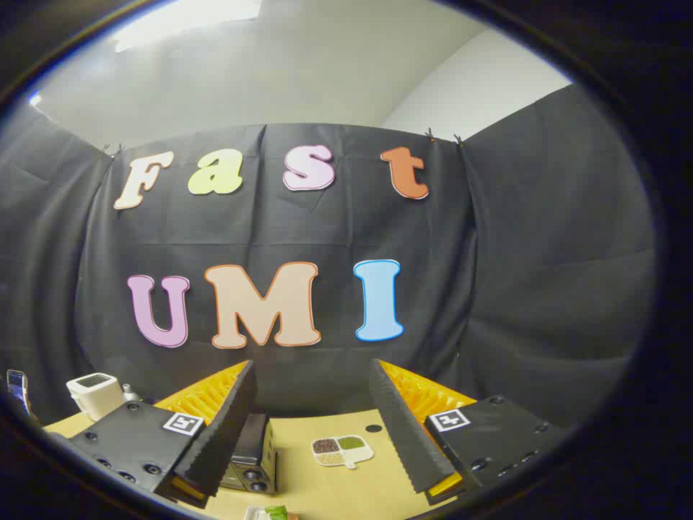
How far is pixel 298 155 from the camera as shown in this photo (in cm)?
84.3

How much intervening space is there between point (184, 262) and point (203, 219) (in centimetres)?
19.2

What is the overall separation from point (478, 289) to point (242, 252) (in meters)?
0.920

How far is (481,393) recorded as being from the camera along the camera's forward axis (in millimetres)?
673

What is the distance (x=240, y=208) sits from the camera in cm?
75.4

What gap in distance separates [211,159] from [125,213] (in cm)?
47.5

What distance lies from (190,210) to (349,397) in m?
0.969

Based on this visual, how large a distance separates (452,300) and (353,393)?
1.819 feet

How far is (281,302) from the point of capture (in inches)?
28.07

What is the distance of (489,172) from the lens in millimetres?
856

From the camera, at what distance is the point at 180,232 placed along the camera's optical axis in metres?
0.697

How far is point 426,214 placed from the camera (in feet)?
2.974

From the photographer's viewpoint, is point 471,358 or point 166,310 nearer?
point 166,310

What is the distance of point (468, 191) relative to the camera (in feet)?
3.229

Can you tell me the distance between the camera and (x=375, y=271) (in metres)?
0.806

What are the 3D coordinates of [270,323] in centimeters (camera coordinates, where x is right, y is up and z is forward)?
(-23.7, -23.1, 69.3)

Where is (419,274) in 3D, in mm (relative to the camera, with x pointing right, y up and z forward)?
(271, -57, 849)

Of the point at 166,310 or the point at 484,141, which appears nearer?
the point at 166,310

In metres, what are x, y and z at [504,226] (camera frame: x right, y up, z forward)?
(0.636, 0.157, 0.780)

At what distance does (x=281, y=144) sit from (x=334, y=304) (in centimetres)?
75.2

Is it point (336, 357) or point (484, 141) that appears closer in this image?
point (336, 357)
